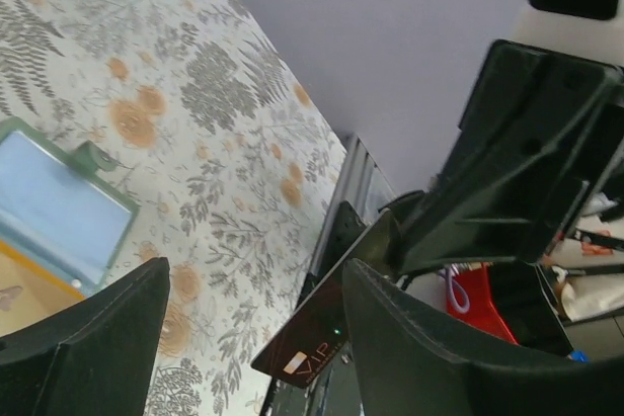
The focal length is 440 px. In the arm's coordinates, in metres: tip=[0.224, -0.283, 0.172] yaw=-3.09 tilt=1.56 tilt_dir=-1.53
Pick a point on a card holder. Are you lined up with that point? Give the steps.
Card holder: at (19, 228)
Spot straight below the gripper: (38, 373)
Error right in the picture ~ -0.040 m
Error up in the picture ~ 0.069 m
Picture right, in the arm's axes = (cos(yaw), sin(yaw)) = (cos(-3.09), sin(-3.09)) = (-0.999, -0.052)
Picture up, in the arm's axes = (-sin(yaw), cos(yaw)) = (0.052, -0.999)
Move = error right * picture right + error up * picture up = -0.040 * (-0.999, -0.052) + 0.069 * (0.052, -0.999) = (0.044, -0.067) m
Target = tip + move = (0.224, -0.283) + (0.044, -0.067) = (0.268, -0.350) m
Length of the move = sqrt(0.044**2 + (-0.067)**2) = 0.080 m
Lined up (within 0.02 m)? 0.080 >= 0.02, so no
